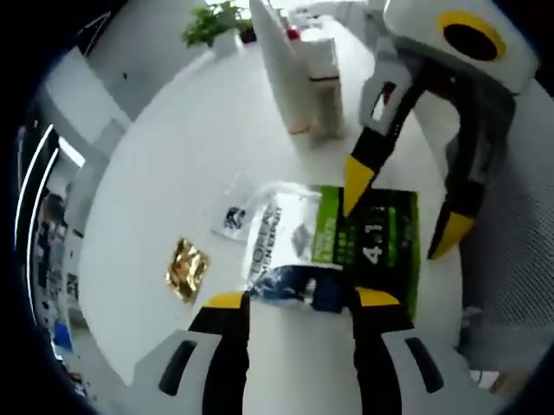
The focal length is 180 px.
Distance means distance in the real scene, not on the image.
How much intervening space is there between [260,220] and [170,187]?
189mm

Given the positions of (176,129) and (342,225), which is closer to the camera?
(342,225)

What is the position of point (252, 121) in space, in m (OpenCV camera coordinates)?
(-0.064, -0.141, 0.253)

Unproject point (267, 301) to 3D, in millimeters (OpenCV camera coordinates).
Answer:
(-22, 73, 139)

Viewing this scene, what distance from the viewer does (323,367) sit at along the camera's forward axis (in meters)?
0.112

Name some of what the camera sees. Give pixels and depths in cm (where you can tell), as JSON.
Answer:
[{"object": "potted plant", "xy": [216, 22]}, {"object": "silver sachet", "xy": [282, 226], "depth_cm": 16.8}, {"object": "gold sachet", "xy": [186, 267], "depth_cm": 18.2}, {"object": "white table", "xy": [199, 146], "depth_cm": 26.7}, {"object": "green flat pack", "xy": [386, 242], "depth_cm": 13.7}, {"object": "small clear sachet", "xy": [234, 217]}]

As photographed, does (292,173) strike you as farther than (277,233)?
Yes

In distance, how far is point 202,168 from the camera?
24.0cm

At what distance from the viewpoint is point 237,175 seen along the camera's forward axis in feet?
0.697

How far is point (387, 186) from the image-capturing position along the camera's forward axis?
161mm

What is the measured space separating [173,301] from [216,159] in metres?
0.199

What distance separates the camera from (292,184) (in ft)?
0.606

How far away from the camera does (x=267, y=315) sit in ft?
0.465

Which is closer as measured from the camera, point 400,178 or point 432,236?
point 432,236

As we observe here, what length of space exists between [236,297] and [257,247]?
77mm

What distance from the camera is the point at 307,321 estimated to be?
0.434ft

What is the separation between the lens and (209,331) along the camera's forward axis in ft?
0.201

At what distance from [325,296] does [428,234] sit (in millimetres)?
107
